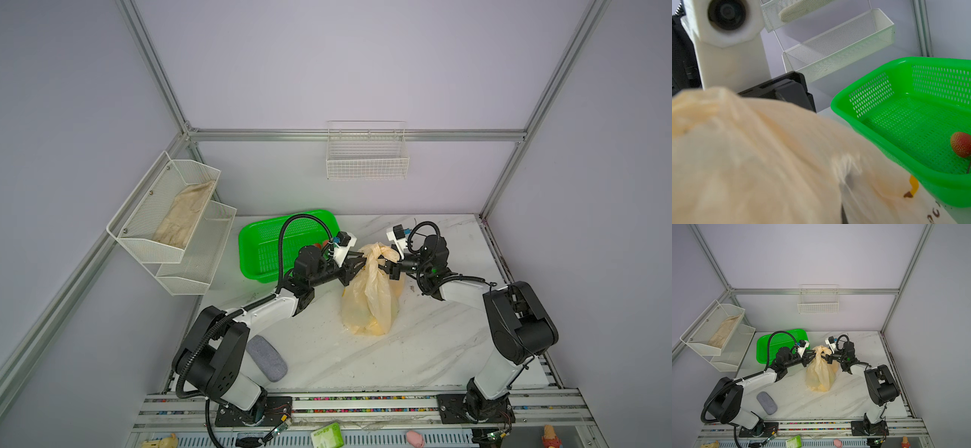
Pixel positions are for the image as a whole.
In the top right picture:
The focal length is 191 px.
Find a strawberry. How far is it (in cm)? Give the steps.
Position in the image: (963, 144)
Edge pixels: (956, 154), (969, 135)
Size in the image = √((969 − 956)² + (154 − 135)²) = 23 px
Actual size ≈ 3.8 cm
Depth = focal length × actual size ÷ size in the image = 191 × 3.8 ÷ 23 = 31.6 cm
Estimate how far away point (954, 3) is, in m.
0.53
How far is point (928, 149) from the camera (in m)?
0.37
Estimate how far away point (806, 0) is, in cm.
48.2
